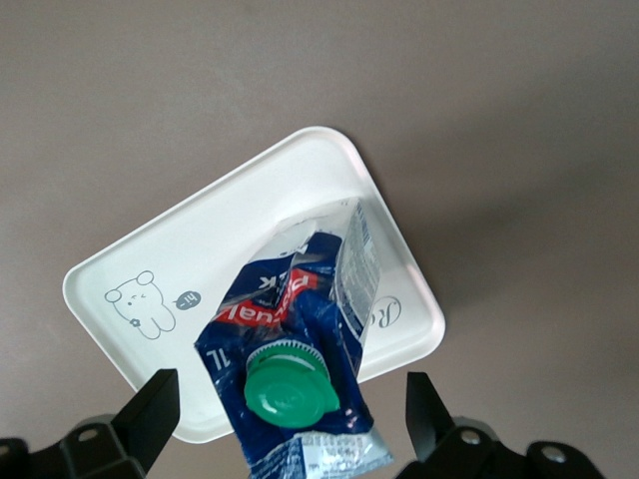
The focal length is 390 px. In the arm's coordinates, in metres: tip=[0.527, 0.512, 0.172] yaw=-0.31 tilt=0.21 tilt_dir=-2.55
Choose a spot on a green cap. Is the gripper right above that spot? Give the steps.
Green cap: pixel (288, 392)
Going straight down, the gripper lands at: (296, 381)
Offset right in the image ≈ 0.002 m
Offset up in the image ≈ 0.015 m (as if seen from straight overhead; perspective puts the point's pixel below the landing spot)
Image right, in the arm's axes = (cos(yaw), sin(yaw)) = (cos(-0.31), sin(-0.31)) = (0.952, -0.305)
Image up, in the arm's axes = (-sin(yaw), cos(yaw)) = (0.305, 0.952)
Move = offset right · image right + offset up · image up = 0.002 · (0.952, -0.305) + 0.015 · (0.305, 0.952) = (0.006, 0.014) m
Goal = tip + move = (0.527, 0.512) + (0.006, 0.014) = (0.533, 0.526) m
Distance to move = √(0.006² + 0.014²) = 0.015 m
Lined up (within 0.02 m)? 0.015 < 0.02, so yes
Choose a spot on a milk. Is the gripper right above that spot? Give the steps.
Milk: pixel (300, 339)
Going straight down, the gripper lands at: (296, 381)
Offset right in the image ≈ 0.005 m
Offset up in the image ≈ 0.030 m
Image right, in the arm's axes = (cos(yaw), sin(yaw)) = (cos(-0.31), sin(-0.31)) = (0.952, -0.305)
Image up, in the arm's axes = (-sin(yaw), cos(yaw)) = (0.305, 0.952)
Move = offset right · image right + offset up · image up = 0.005 · (0.952, -0.305) + 0.030 · (0.305, 0.952) = (0.014, 0.027) m
Goal = tip + move = (0.527, 0.512) + (0.014, 0.027) = (0.541, 0.539) m
Distance to move = √(0.014² + 0.027²) = 0.030 m
Lined up (within 0.02 m)? 0.030 ≥ 0.02, so no
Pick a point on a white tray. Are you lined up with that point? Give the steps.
White tray: pixel (241, 249)
Going straight down, the gripper lands at: (296, 381)
Offset right in the image ≈ -0.081 m
Offset up in the image ≈ 0.003 m
Image right, in the arm's axes = (cos(yaw), sin(yaw)) = (cos(-0.31), sin(-0.31)) = (0.952, -0.305)
Image up, in the arm's axes = (-sin(yaw), cos(yaw)) = (0.305, 0.952)
Move = offset right · image right + offset up · image up = -0.081 · (0.952, -0.305) + 0.003 · (0.305, 0.952) = (-0.076, 0.028) m
Goal = tip + move = (0.527, 0.512) + (-0.076, 0.028) = (0.451, 0.540) m
Distance to move = √((-0.076)² + 0.028²) = 0.081 m
Lined up (within 0.02 m)? 0.081 ≥ 0.02, so no
